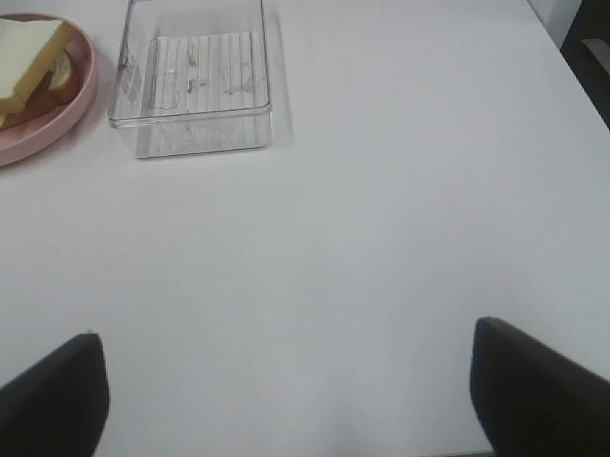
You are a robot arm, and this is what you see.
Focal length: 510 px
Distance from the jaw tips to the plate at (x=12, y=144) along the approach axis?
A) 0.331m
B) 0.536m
A

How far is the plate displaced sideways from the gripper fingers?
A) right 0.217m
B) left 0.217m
B

